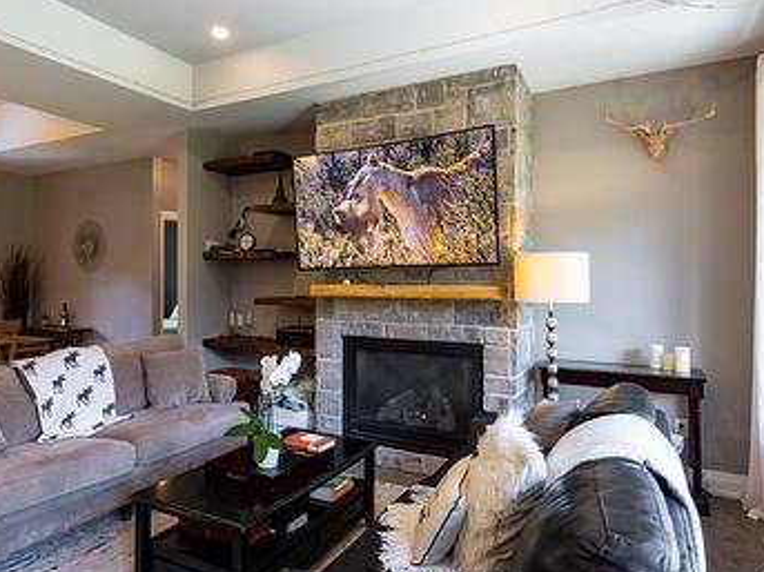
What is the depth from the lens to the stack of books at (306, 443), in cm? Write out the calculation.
Opposite edges: (282, 439), (335, 446)
Physical size parallel to the image plane ≈ 27.0 cm
Size in the image = √((335 − 282)² + (446 − 439)²) = 53 px
Focal length ≈ 540 px
Distance = focal length × physical size / size in the image = 540 × 27.0 / 53 = 275.1 cm
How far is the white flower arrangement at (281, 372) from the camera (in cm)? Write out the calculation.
Opposite edges: (273, 355), (273, 394)
Physical size parallel to the image plane ≈ 17.9 cm
Size in the image = 394 − 355 = 39 px
Distance = focal length × physical size / size in the image = 540 × 17.9 / 39 = 247.8 cm
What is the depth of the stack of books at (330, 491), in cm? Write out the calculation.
Opposite edges: (315, 500), (353, 478)
Physical size parallel to the image plane ≈ 22.0 cm
Size in the image = √((353 − 315)² + (500 − 478)²) = 44 px
Distance = focal length × physical size / size in the image = 540 × 22.0 / 44 = 270.0 cm
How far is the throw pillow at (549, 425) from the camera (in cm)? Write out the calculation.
Opposite edges: (577, 403), (538, 444)
Physical size parallel to the image plane ≈ 25.6 cm
Size in the image = √((577 − 538)² + (444 − 403)²) = 57 px
Distance = focal length × physical size / size in the image = 540 × 25.6 / 57 = 242.5 cm
